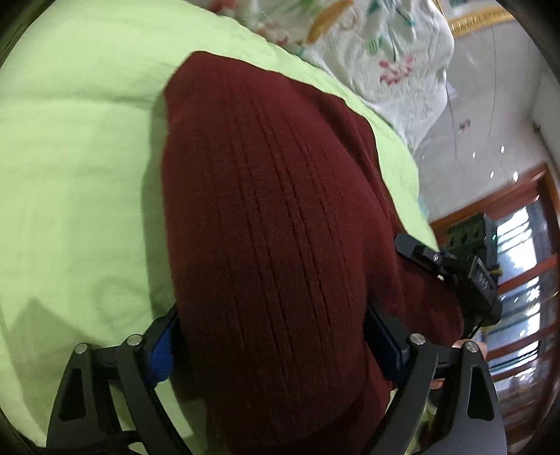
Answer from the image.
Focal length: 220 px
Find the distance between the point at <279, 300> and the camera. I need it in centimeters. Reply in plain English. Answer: The z-distance from the camera to the point at <279, 300> is 7.4 centimetres.
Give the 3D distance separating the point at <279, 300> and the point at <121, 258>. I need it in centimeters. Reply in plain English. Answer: A straight line from the point at <279, 300> to the point at <121, 258> would be 8.1 centimetres long.
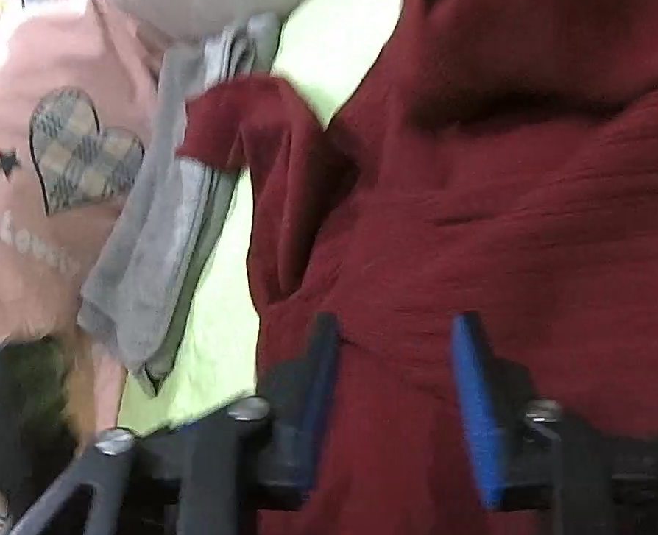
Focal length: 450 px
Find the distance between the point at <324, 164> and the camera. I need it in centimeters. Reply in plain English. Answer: The z-distance from the camera to the point at <324, 164> is 27.4 centimetres.
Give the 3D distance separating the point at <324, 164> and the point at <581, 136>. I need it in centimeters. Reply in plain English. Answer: A straight line from the point at <324, 164> to the point at <581, 136> would be 15.7 centimetres long.
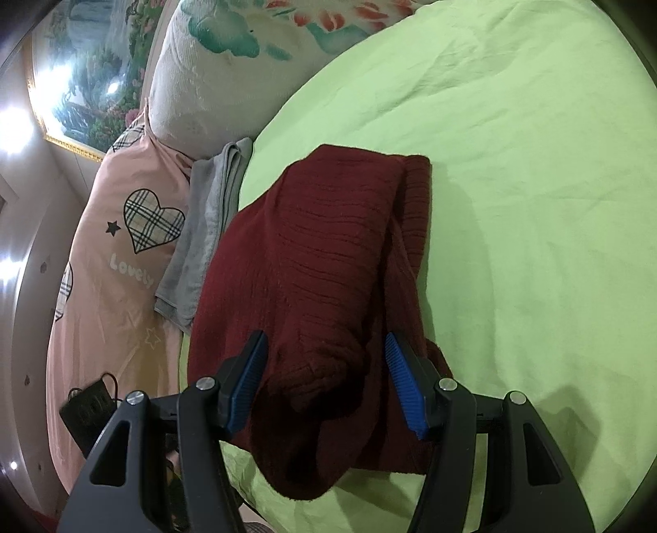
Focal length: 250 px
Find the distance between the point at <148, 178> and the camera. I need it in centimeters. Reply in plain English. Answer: The z-distance from the camera to the point at <148, 178> is 59.3 centimetres.
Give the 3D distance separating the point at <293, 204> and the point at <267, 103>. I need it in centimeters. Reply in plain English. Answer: A straight line from the point at <293, 204> to the point at <267, 103> would be 45.0 centimetres long.
